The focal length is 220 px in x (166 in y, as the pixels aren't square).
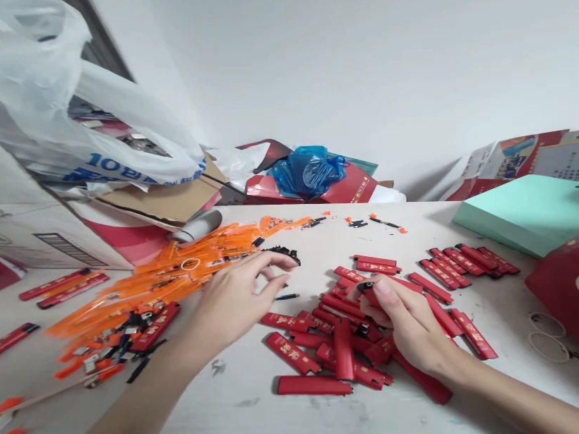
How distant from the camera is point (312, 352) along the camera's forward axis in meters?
0.268

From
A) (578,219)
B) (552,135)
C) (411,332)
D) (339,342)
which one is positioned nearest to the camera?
(411,332)

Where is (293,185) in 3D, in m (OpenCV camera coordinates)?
(0.021, -0.147, 0.801)

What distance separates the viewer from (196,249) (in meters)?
0.463

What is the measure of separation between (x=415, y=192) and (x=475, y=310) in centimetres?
100.2

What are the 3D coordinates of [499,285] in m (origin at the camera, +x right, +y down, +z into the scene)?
(0.344, 0.149, 0.305)

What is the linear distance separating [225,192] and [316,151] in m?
0.410

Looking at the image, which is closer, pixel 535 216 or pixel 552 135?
pixel 535 216

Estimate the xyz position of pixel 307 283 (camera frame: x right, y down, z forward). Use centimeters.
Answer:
(3.1, 14.5, 36.4)

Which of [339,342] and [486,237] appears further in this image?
[486,237]

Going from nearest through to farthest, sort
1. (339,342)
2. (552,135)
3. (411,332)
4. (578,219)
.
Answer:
(411,332) < (339,342) < (578,219) < (552,135)

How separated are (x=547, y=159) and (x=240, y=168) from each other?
942mm

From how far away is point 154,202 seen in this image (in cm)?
40.9

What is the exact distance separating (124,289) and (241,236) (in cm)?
20.4

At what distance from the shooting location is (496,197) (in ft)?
1.317

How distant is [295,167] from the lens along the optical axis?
2.667ft

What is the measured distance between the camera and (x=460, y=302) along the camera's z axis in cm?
29.0

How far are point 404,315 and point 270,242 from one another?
32.4 cm

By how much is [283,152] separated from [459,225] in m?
0.738

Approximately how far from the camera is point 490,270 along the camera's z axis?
0.320m

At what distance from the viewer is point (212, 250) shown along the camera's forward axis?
46.2 centimetres

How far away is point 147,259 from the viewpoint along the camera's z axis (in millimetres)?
449
